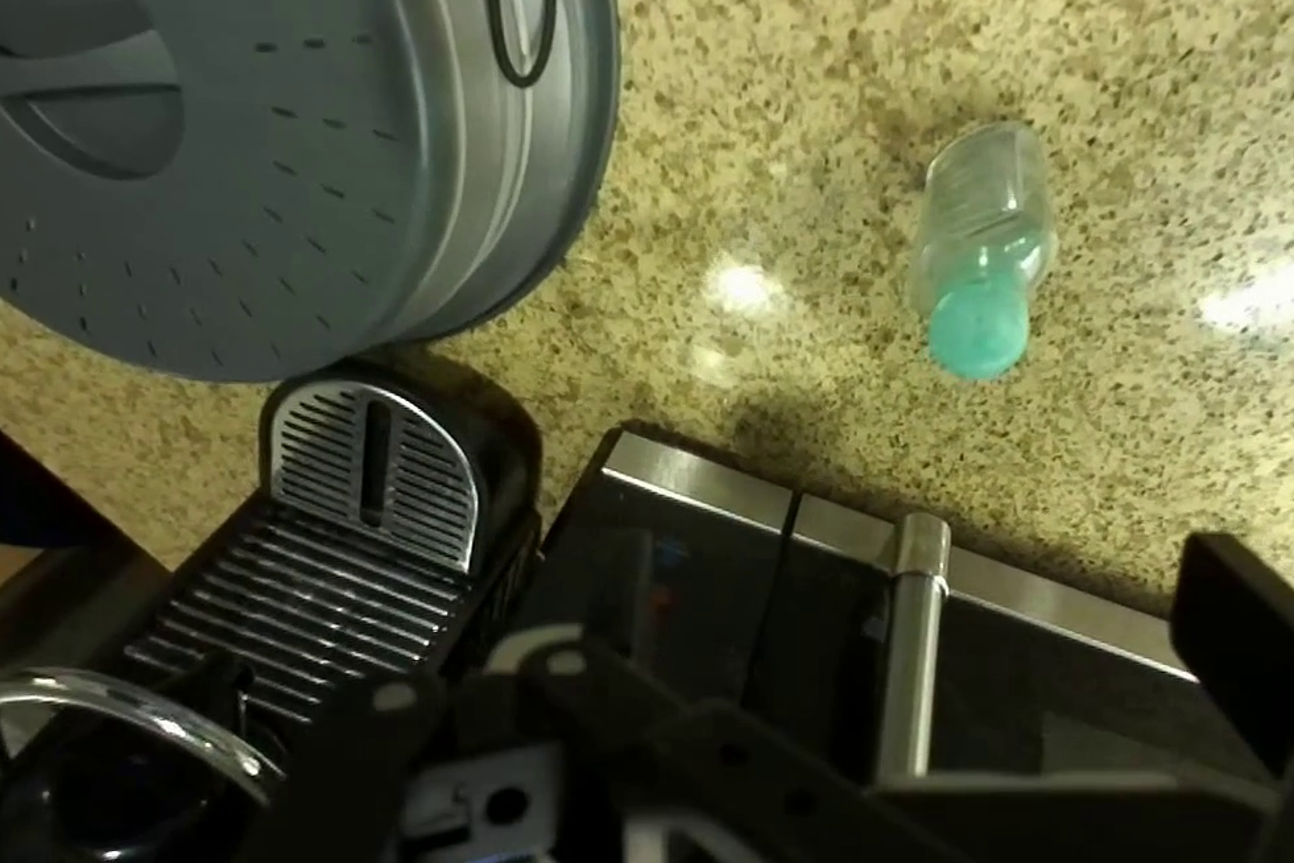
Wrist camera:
(1) 40 millimetres of clearance, enough for the green cap? Reply YES or NO.
Solution: YES
(2) Between the microwave handle at x=914, y=649 and the green cap at x=978, y=330, what's the distance, in mm?
Solution: 108
